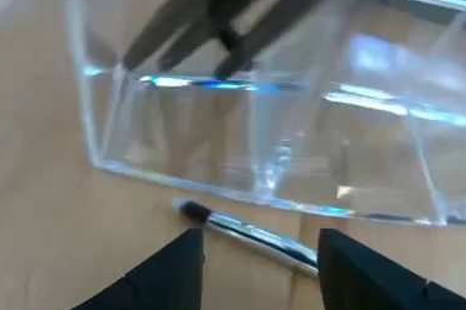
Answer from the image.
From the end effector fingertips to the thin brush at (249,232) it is 2.5 cm.
